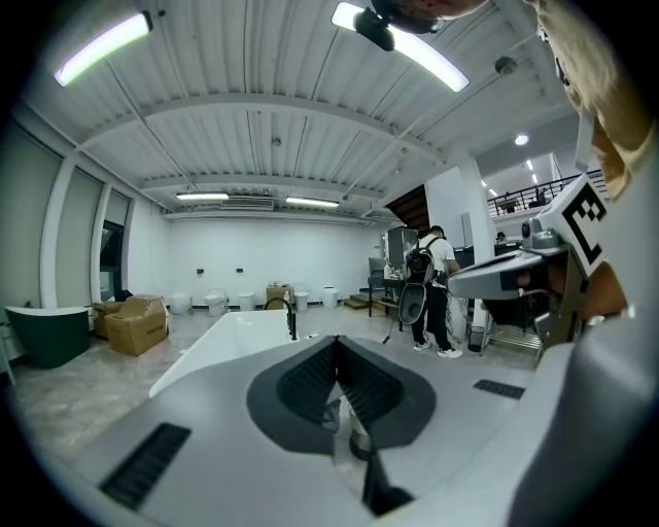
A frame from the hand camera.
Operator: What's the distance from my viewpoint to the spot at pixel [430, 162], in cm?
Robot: It's about 206.0cm away.
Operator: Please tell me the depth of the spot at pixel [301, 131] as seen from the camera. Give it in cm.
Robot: Around 169.9cm.
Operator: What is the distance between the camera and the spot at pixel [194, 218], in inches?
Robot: Roughly 133.0in from the viewpoint.
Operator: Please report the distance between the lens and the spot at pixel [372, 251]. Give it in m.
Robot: 5.167m, roughly.
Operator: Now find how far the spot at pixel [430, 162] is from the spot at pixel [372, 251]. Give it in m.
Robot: Straight line: 3.381m.
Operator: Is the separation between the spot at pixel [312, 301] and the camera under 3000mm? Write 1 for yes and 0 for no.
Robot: 0
